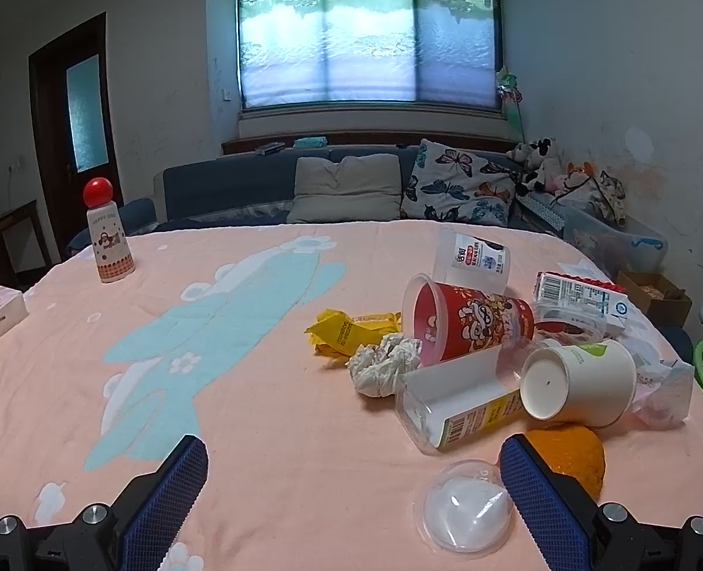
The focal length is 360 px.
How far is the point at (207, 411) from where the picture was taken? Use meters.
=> I'd estimate 0.283 meters.
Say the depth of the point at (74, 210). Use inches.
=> The camera is 93.7 inches from the point at (74, 210).
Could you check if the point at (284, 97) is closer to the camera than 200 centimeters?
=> no
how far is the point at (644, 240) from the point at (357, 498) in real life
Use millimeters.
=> That's roughly 1296 millimeters.
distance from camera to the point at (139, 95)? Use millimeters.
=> Maybe 1857 millimeters.
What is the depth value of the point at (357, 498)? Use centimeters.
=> It's 20.8 centimeters away.
